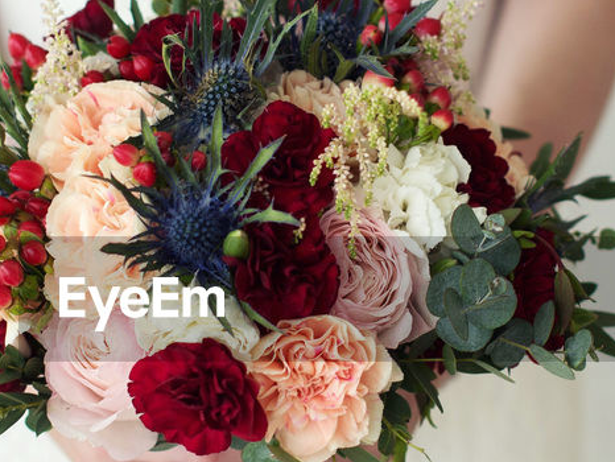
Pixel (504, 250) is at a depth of 67.9 cm.
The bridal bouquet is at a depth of 65.6 cm.
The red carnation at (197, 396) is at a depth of 65.2 cm.
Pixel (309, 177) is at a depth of 66.6 cm.
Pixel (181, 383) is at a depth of 65.0 cm.
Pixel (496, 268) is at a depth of 68.4 cm.
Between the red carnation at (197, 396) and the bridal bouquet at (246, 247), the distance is 6.2 cm.
